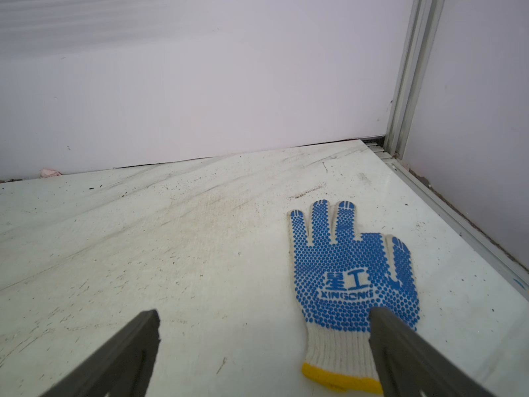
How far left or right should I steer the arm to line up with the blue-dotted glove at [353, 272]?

Should be 9.0 cm to the right.

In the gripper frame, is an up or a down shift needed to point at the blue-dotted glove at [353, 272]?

You'd move down.

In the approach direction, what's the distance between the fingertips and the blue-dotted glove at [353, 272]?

That'd be 10.3 cm.

